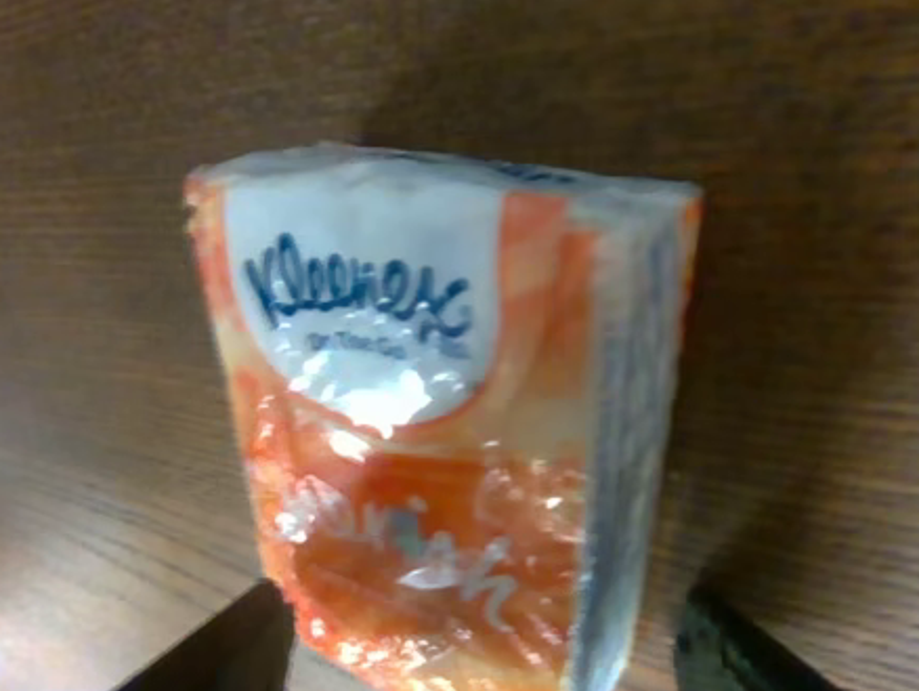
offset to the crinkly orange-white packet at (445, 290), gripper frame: 0.003 m to the left, 0.052 m up and 0.011 m back
